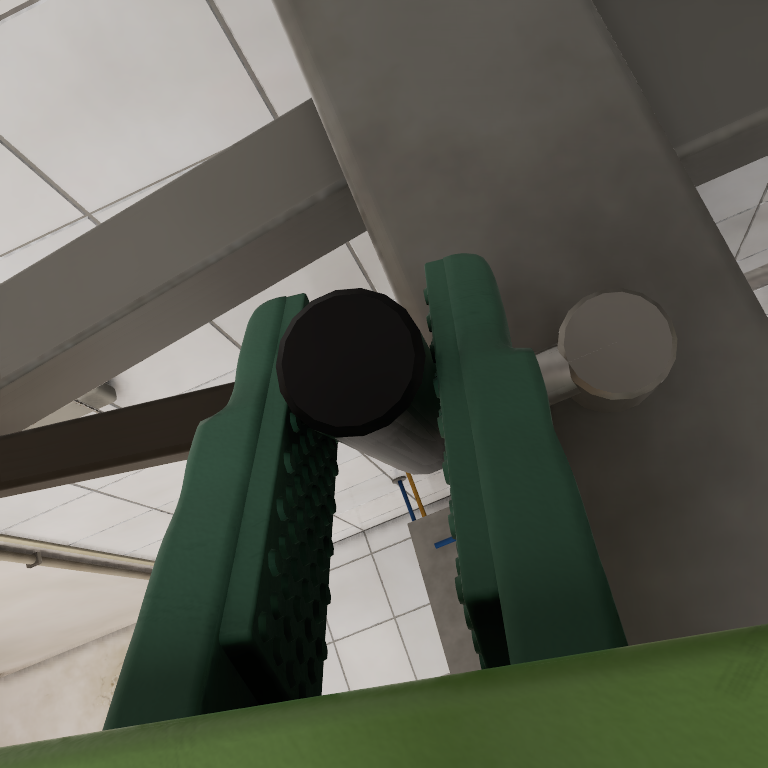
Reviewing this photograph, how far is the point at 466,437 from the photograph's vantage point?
0.09 meters

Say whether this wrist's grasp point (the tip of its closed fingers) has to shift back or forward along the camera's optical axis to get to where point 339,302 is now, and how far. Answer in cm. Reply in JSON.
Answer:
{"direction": "back", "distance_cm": 4.9}

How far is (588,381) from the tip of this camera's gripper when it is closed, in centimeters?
4.7

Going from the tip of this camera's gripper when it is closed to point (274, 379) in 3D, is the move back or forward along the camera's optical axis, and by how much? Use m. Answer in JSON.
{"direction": "back", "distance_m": 0.038}

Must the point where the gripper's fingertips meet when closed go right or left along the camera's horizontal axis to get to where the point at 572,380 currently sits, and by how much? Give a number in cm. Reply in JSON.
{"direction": "right", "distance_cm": 4.0}

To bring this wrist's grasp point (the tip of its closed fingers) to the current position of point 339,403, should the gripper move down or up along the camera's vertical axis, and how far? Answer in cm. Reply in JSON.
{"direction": "down", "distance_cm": 2.1}

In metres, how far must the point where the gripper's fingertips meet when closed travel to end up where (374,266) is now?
0.84

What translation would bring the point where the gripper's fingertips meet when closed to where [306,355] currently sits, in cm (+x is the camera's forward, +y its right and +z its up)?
(-4.9, -0.9, -1.5)

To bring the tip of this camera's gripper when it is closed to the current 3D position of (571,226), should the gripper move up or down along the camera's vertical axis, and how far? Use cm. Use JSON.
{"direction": "up", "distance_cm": 2.0}

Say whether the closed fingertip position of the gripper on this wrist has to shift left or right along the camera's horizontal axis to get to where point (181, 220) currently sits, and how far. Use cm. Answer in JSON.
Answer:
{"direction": "left", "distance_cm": 6.6}

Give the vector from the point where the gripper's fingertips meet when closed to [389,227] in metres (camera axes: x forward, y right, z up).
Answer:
(0.046, 0.002, 0.022)

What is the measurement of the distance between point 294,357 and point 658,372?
8.6cm

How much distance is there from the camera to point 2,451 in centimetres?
23.5

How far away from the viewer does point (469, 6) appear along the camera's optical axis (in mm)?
199

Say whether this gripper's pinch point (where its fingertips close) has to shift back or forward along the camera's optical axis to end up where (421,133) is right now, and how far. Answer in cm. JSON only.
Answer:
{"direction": "forward", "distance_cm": 5.0}

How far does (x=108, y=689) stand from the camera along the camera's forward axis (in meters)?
2.42

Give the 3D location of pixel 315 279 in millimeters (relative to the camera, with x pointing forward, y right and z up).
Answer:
(958, -89, 136)

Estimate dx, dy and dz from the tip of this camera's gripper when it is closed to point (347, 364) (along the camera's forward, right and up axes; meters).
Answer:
(-0.050, -0.004, -0.016)
